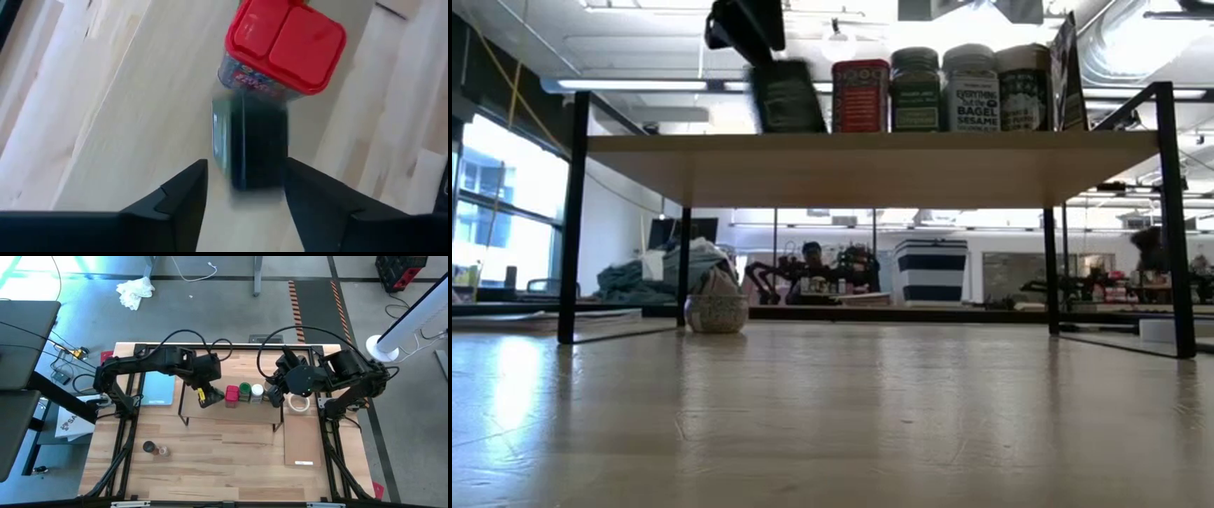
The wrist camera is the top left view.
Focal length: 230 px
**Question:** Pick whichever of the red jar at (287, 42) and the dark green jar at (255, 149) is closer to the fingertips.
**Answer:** the dark green jar

